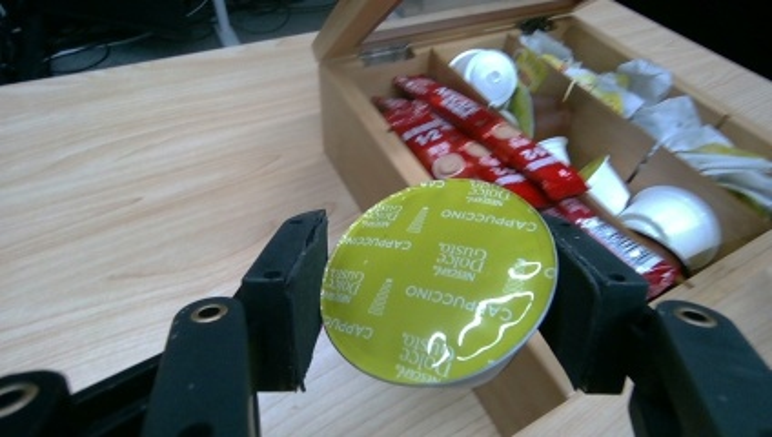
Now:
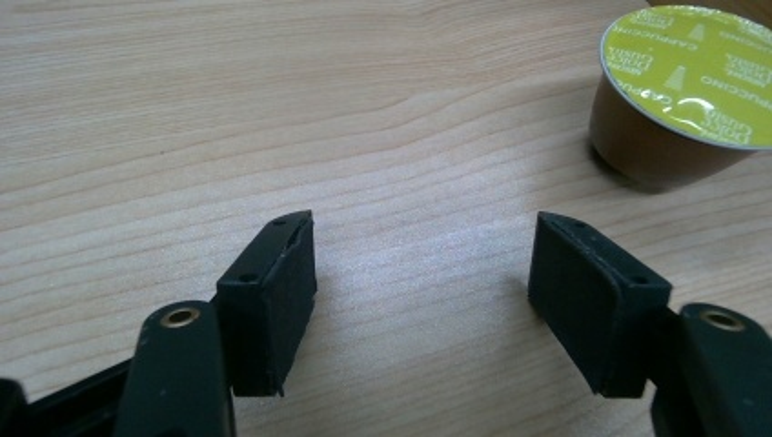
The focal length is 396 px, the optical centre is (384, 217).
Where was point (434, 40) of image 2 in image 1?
hidden
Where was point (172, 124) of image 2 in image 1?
out of view
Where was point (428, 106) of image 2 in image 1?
hidden
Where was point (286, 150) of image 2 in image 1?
out of view
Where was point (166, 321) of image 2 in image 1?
on the gripper
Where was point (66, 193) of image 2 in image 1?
out of view
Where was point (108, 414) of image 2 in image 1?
on the gripper
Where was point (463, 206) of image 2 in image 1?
out of view
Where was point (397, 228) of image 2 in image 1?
out of view
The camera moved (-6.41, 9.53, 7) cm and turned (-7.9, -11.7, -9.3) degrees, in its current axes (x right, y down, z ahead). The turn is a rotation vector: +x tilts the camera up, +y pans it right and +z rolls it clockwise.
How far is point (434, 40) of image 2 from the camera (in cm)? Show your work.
Same point in image 1: hidden, so can't triangulate
Depth by eye ≈ 16.2 cm
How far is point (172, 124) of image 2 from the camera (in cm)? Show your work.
Same point in image 1: out of view, so can't triangulate
Depth by eye ≈ 13.8 cm
